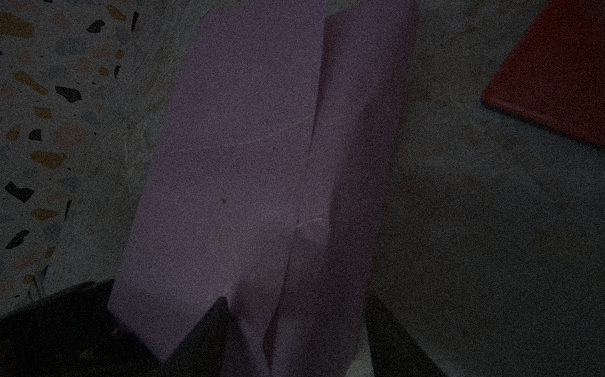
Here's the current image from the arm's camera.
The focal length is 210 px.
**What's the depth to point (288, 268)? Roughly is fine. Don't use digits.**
Nine centimetres

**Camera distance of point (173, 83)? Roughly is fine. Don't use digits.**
Thirty-five centimetres

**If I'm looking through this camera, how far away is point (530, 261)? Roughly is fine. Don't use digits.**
Ten centimetres

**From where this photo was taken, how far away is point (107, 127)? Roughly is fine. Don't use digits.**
Forty-seven centimetres

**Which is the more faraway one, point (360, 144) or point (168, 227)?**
Point (168, 227)

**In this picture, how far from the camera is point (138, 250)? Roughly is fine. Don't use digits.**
Thirteen centimetres

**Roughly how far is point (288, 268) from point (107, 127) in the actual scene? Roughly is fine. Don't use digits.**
Fifty-nine centimetres

